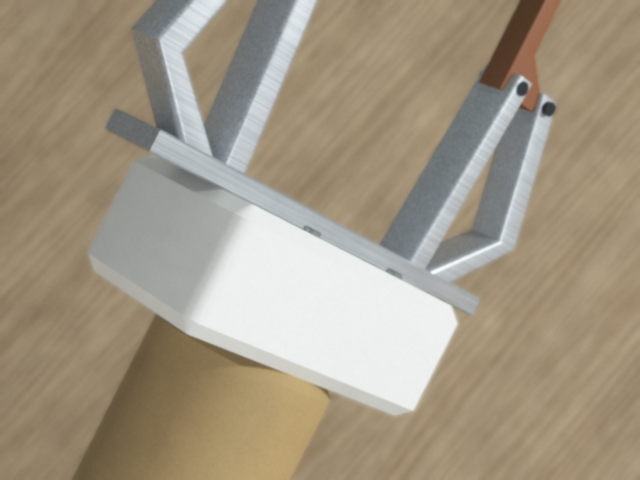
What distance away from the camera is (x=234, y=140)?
1.088 ft

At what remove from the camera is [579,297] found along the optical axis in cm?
128.8

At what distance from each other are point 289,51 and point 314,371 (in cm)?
8.3

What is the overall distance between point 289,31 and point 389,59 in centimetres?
98.8

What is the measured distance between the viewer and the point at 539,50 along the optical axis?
1309 millimetres

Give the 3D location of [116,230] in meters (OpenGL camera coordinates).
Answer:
(-0.053, 0.002, -0.347)

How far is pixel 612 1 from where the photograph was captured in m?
1.313

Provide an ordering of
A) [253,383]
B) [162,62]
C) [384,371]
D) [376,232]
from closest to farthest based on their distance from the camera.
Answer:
1. [162,62]
2. [253,383]
3. [384,371]
4. [376,232]

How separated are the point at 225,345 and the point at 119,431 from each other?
1.68 inches

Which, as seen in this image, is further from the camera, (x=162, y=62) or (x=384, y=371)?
(x=384, y=371)

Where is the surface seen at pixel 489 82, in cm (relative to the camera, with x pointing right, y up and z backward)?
(5.0, 4.6, -39.2)

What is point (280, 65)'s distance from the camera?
33.3cm

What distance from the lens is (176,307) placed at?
0.320 metres

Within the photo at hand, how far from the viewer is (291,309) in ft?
1.095

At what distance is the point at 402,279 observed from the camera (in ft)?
1.244

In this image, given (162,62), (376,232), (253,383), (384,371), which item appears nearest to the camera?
(162,62)

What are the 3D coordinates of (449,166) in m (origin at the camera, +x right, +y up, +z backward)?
(0.038, 0.022, -0.390)

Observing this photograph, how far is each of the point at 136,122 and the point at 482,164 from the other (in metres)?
0.115

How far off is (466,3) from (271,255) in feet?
3.375

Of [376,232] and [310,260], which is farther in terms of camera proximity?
[376,232]

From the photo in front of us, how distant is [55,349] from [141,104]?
25.2cm

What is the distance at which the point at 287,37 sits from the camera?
33.1 cm
